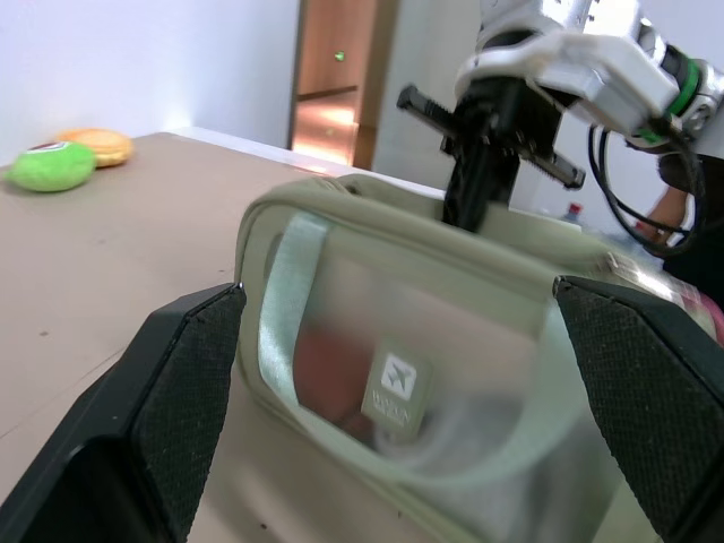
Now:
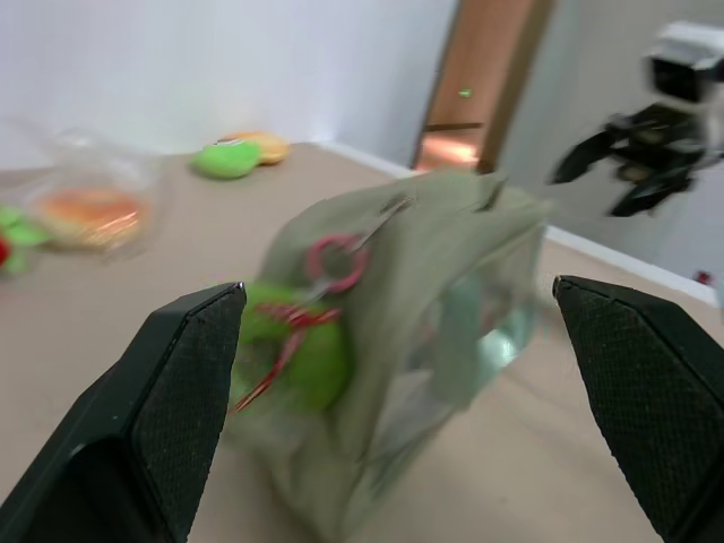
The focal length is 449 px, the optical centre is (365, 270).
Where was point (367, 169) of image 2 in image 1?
[232, 154]
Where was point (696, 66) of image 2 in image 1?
[523, 19]
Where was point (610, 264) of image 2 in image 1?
hidden
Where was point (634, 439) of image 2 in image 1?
on the gripper
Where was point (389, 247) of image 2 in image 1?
moved
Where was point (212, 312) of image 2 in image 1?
on the gripper
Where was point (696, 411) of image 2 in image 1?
on the gripper
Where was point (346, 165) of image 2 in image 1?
[208, 154]
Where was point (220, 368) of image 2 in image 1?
on the gripper
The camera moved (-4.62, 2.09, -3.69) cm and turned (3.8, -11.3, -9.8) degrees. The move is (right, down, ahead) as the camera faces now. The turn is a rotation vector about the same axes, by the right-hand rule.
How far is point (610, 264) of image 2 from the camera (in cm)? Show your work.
Match in image 1: hidden, so can't triangulate
Depth ≈ 69.0 cm
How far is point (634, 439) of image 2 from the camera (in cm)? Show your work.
Match in image 1: it moves with the camera, so can't triangulate
Depth ≈ 7.4 cm
